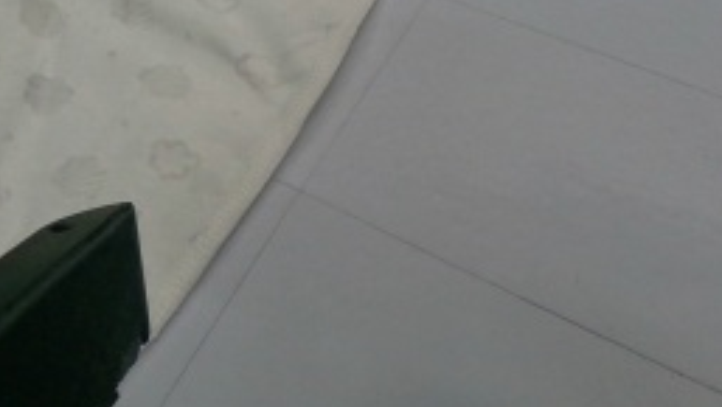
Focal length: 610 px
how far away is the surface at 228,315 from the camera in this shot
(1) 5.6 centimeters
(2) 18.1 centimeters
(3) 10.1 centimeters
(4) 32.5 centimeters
2
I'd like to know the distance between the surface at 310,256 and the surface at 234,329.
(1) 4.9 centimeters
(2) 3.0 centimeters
2
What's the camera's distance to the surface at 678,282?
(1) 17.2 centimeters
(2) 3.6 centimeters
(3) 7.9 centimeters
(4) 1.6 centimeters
1
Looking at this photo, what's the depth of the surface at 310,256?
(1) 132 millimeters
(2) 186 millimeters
2
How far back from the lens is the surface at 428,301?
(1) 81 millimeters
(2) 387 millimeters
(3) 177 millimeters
3
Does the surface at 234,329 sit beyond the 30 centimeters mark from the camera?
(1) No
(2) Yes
1
